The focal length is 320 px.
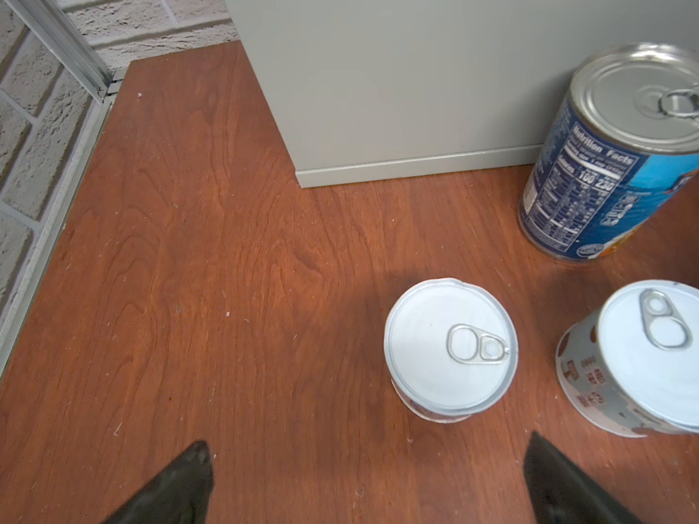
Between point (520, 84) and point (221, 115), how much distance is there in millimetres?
341

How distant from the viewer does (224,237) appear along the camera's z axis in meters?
0.323

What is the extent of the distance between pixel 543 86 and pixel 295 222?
9.19 inches

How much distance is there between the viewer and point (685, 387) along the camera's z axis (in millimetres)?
147

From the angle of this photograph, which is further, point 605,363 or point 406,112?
point 406,112

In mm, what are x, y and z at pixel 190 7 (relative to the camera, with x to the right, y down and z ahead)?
(-222, -334, 474)

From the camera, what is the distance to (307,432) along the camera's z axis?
0.228m

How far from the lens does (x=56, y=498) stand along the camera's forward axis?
0.791 ft

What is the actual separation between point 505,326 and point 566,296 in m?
0.099

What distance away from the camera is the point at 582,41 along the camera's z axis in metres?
0.209

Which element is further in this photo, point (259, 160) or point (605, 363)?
point (259, 160)

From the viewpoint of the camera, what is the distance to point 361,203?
0.311 meters

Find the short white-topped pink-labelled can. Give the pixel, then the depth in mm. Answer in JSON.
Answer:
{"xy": [451, 351], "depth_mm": 176}

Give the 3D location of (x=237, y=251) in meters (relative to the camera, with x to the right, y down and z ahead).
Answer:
(-0.107, -0.009, 0.313)

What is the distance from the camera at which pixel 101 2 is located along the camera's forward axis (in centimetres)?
46.8

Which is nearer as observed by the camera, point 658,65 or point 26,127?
point 658,65

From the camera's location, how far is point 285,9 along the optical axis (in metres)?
0.202

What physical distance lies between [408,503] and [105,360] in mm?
271
